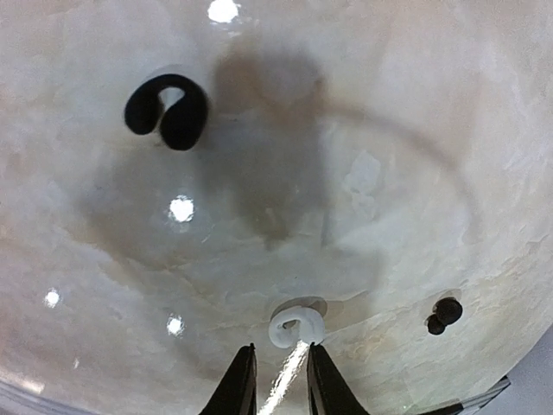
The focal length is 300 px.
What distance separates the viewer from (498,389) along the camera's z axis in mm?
322

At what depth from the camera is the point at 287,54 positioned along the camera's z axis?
0.087 metres

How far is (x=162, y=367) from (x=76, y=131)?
14.6cm

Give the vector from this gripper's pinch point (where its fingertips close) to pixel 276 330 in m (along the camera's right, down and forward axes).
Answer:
(-0.002, 0.011, 0.049)

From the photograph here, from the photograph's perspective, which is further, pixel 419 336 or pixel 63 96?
pixel 419 336

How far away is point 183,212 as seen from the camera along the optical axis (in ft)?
0.358

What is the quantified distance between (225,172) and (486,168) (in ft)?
0.392

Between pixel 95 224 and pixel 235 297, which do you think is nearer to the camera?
pixel 95 224

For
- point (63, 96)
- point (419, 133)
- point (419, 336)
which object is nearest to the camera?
point (63, 96)

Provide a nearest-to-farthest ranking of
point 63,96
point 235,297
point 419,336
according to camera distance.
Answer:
1. point 63,96
2. point 235,297
3. point 419,336

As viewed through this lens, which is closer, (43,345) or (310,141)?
(310,141)

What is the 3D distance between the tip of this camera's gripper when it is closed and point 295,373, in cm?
10.0

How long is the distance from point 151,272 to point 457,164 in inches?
5.68

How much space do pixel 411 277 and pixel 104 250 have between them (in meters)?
0.151

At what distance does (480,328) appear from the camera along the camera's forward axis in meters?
0.189

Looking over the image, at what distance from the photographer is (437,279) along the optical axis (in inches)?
5.79

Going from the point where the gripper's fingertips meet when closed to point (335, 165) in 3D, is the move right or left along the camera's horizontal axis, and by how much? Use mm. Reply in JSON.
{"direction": "right", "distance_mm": 20}

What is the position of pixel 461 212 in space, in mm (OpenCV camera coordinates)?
(91, 3, 126)

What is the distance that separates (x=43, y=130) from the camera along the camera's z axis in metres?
0.085

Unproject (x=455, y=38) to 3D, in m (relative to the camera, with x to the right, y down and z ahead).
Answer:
(0.069, -0.065, 0.087)

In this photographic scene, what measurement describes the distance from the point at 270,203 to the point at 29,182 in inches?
4.10

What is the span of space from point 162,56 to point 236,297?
106 millimetres

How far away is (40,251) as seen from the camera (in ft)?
0.358

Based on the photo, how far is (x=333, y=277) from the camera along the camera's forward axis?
134 millimetres

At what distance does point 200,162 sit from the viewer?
101 mm

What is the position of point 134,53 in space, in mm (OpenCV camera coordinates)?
(-47, -50, 80)

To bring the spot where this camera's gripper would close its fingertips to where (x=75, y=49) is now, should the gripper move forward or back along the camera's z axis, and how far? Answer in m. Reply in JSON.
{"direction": "back", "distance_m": 0.018}
